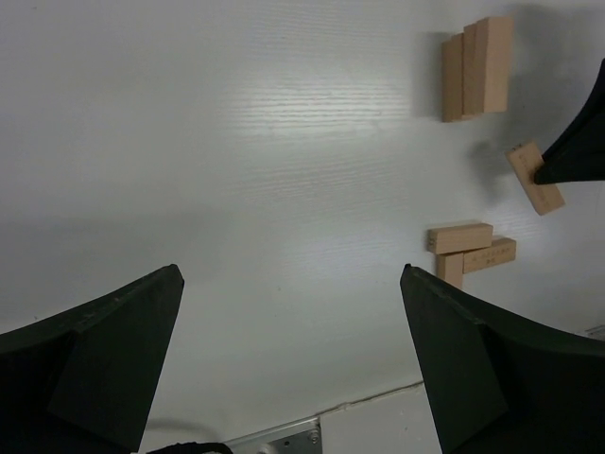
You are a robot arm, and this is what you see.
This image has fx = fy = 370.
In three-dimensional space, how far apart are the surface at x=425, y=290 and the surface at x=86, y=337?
roughly 3.8 in
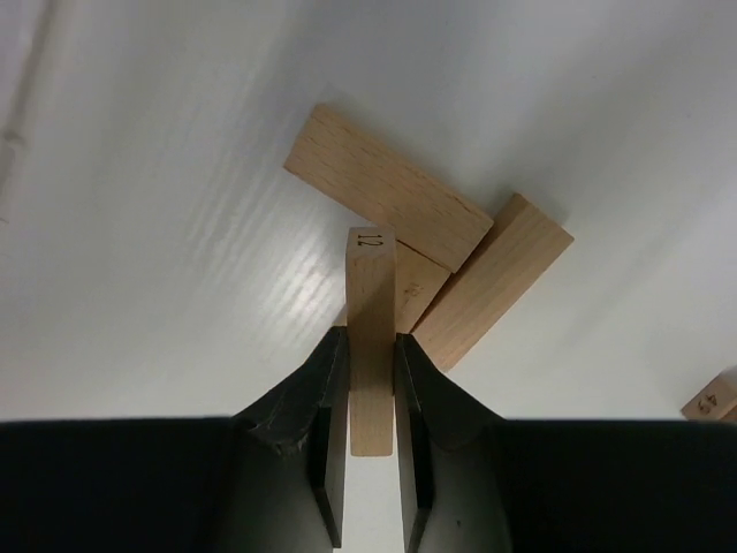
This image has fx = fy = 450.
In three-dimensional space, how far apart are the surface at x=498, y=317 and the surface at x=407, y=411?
roughly 4.1 in
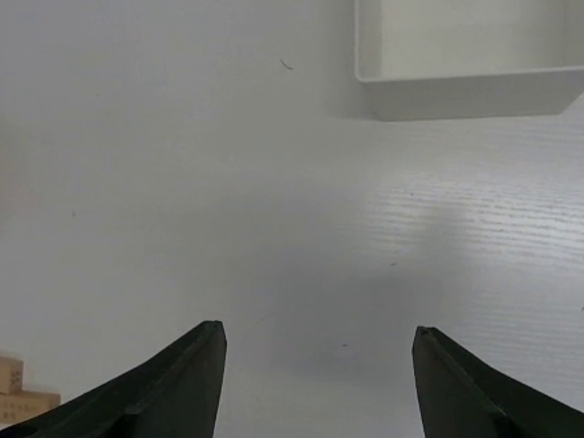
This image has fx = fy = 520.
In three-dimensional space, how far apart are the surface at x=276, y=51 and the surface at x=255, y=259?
roughly 5.8 in
